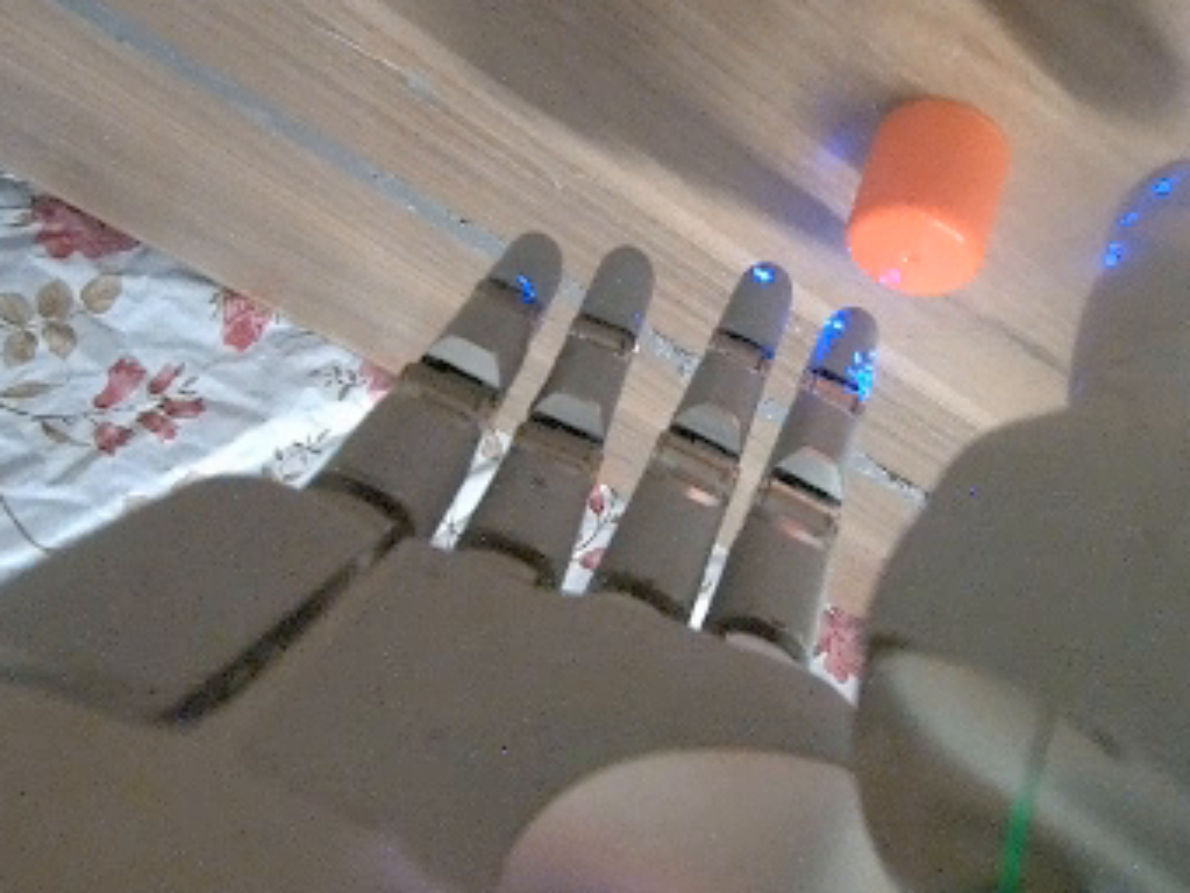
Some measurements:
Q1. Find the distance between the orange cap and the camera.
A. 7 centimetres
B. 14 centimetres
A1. B.

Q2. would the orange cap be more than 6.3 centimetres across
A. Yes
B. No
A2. B.

